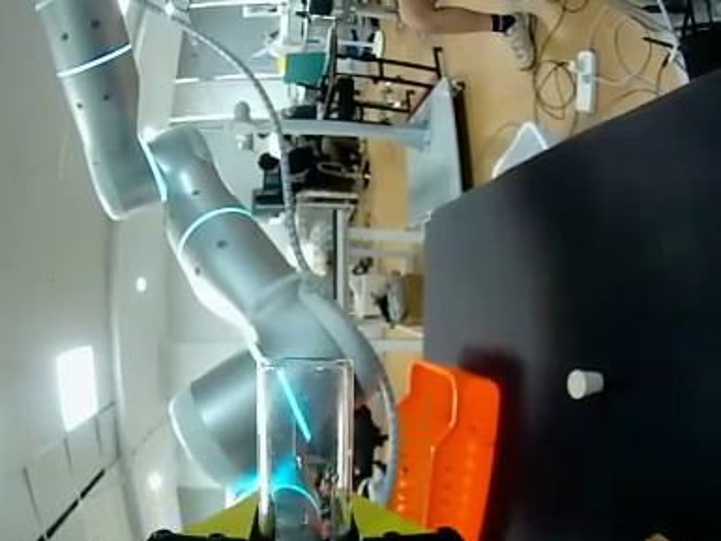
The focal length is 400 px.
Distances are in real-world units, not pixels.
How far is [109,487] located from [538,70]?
432.9 cm

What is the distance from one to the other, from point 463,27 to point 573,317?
1.501m

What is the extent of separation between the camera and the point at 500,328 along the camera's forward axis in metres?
0.438

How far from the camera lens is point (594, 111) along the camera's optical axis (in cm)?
110.8

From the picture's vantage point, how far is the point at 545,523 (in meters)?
0.297

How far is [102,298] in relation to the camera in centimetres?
313.9

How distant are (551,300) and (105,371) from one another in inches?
151.66

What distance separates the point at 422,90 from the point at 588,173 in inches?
105.23

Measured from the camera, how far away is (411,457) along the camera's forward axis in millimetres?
516

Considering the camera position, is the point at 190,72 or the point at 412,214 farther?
the point at 190,72

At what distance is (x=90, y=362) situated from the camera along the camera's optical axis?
270.4 centimetres

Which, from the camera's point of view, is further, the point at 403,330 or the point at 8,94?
the point at 403,330

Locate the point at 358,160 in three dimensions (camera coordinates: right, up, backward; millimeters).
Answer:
(7, 1323, -4636)

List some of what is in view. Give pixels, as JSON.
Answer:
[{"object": "glass", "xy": [304, 444]}]

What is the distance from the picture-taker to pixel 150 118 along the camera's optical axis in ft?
13.755

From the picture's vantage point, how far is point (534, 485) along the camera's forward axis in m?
0.330

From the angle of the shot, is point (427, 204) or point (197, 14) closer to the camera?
point (427, 204)

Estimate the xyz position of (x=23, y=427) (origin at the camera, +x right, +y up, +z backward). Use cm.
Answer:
(-205.6, -87.5, -164.5)
